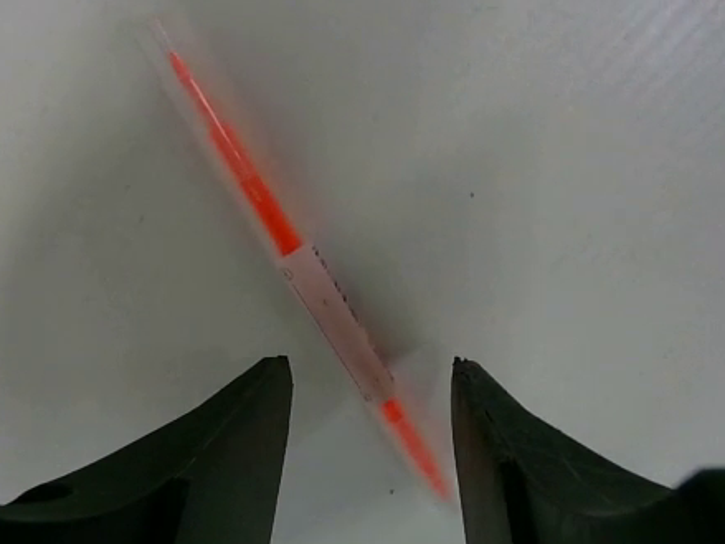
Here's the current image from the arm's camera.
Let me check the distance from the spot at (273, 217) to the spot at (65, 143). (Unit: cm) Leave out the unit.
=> 4.5
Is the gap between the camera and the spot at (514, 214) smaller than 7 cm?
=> no
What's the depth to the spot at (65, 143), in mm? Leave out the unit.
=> 137
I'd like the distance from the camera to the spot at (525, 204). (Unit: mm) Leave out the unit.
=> 144
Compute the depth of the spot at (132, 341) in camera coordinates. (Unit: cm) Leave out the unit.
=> 16.2
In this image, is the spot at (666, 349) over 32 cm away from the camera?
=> no
